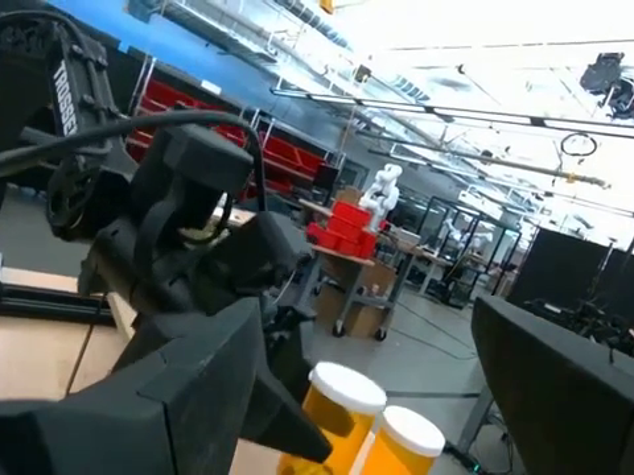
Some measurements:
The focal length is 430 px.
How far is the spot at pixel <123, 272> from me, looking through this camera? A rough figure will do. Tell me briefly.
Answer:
It's roughly 0.3 m from the lens.
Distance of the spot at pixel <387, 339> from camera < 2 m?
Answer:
No.
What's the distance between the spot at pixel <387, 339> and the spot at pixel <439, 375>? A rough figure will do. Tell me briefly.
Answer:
Close to 0.7 m.
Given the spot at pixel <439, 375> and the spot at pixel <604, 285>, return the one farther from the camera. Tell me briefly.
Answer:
My answer is the spot at pixel <439, 375>.
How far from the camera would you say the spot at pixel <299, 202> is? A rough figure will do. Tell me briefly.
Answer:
Looks like 4.2 m.
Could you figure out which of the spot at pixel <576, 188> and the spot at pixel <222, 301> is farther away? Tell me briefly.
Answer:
The spot at pixel <576, 188> is deeper.
